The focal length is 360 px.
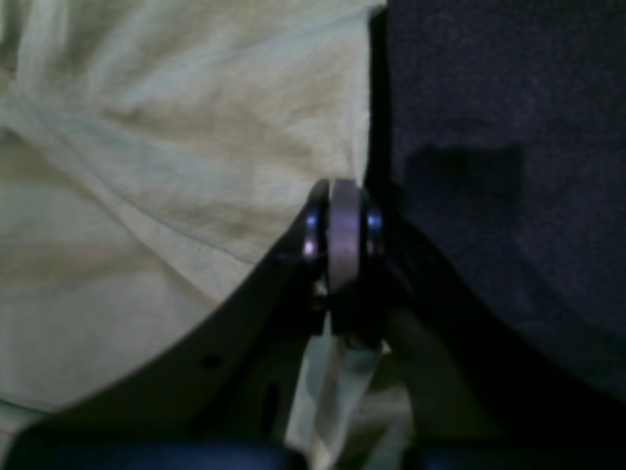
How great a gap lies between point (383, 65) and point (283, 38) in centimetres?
3.6

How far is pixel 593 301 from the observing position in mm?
129

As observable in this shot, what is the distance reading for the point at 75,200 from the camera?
0.18m

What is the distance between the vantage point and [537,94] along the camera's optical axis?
115 millimetres

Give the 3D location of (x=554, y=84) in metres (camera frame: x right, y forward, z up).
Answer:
(0.082, 0.112, 0.051)

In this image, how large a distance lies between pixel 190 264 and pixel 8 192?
10.5 cm

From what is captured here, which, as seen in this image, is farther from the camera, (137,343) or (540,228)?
(137,343)

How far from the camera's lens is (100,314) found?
19.8 cm

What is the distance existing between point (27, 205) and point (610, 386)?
0.28 meters

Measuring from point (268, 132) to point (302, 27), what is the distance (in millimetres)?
38

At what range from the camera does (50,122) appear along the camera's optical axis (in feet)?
0.54

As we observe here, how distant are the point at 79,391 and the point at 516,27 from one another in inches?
10.93

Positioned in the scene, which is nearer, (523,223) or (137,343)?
(523,223)

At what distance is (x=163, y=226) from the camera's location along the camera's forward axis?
0.529 feet

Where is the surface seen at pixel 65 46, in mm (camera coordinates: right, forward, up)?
(-98, 153, 75)

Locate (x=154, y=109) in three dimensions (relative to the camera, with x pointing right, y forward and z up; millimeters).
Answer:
(-62, 149, 50)

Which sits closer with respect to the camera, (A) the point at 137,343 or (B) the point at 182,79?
(B) the point at 182,79

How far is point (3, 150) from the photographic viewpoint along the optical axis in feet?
0.60

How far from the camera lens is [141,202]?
0.16 meters

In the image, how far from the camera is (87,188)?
6.80 inches

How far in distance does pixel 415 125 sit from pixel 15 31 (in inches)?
6.75
